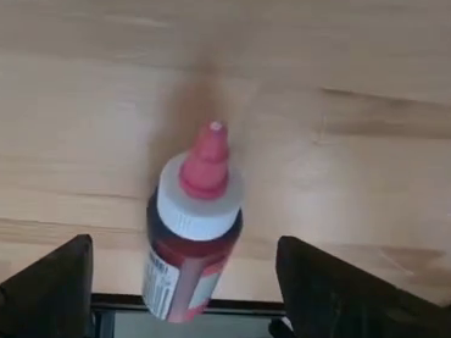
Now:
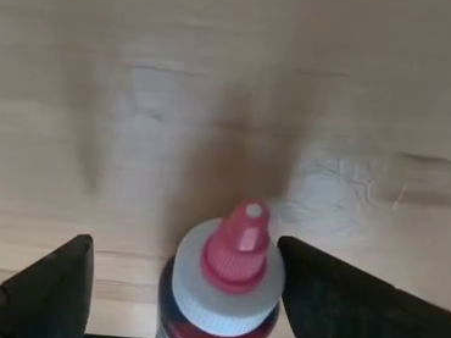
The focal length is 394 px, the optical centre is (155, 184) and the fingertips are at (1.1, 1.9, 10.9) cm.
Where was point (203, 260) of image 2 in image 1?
[181, 176]
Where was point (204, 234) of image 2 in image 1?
[180, 159]
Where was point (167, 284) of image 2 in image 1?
[153, 207]
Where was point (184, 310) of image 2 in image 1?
[169, 223]
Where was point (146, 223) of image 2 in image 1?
[132, 163]
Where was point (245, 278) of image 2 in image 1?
[214, 184]
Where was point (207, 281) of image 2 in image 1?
[185, 191]
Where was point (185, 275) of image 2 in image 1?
[168, 188]
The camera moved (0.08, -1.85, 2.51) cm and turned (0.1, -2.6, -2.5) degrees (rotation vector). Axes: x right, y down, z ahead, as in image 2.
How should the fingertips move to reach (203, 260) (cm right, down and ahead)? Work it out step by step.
Match in image 1: (181, 176)
Lens distortion: small
With the camera's turn undone = (181, 176) rotated by (-0.1, 2.6, 2.5) degrees = (199, 178)
Parallax in y = 178 - 260 = -82 px
Pixels from centre = 178 - 184 = -6 px
Depth = (focal length * move down - pixels from centre * move ahead) / parallax = (394 * (-1.85) - (-6) * 2.51) / (-82) = (-728.9 - (-15.06)) / (-82) = -713.84 / (-82) = 8.7 cm
Right of the camera = (x - centre x) * depth / focal length = (203 - 155) * 8.7 / 394 = 1.1 cm
Down from the camera = (y - centre y) * depth / focal length = (260 - 184) * 8.7 / 394 = 1.7 cm
Offset = (right, down, depth) - fingertips = (1.1, 1.7, 8.7) - (1.1, 1.9, 10.9) = (0.0, -0.2, -2.2) cm
Between the fingers? yes
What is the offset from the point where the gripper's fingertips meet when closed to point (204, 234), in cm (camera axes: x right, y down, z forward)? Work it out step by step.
Match in image 1: (180, 159)
Lens distortion: small
With the camera's turn undone = (180, 159) rotated by (-0.1, 2.6, 2.5) degrees = (199, 161)
Parallax in y = 161 - 234 = -73 px
Pixels from centre = 161 - 184 = -23 px
Depth = (focal length * move down - pixels from centre * move ahead) / parallax = (394 * (-1.85) - (-23) * 2.51) / (-73) = (-728.9 - (-57.73)) / (-73) = -671.17 / (-73) = 9.2 cm
Right of the camera = (x - centre x) * depth / focal length = (204 - 155) * 9.2 / 394 = 1.1 cm
Down from the camera = (y - centre y) * depth / focal length = (234 - 184) * 9.2 / 394 = 1.2 cm
Offset = (right, down, depth) - fingertips = (1.1, 1.2, 9.2) - (1.1, 1.9, 10.9) = (0.0, -0.7, -1.7) cm
Between the fingers? maybe
